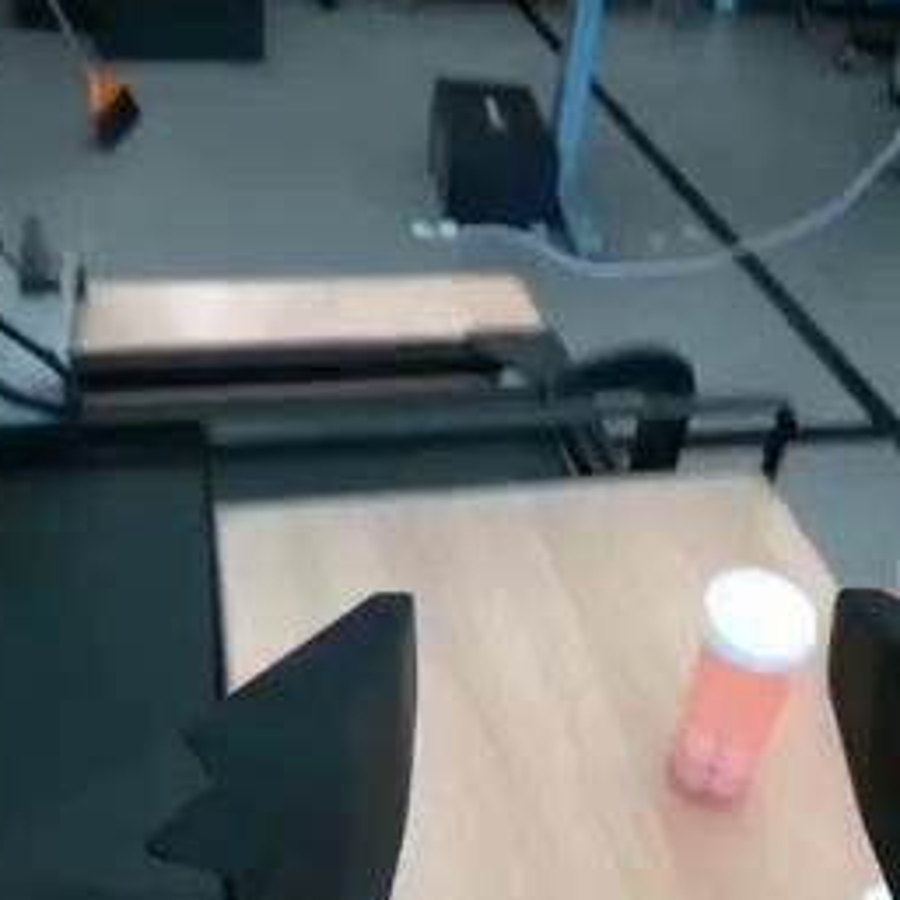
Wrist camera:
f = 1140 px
need width of the pink bottle at x=761, y=621
0.9 in.
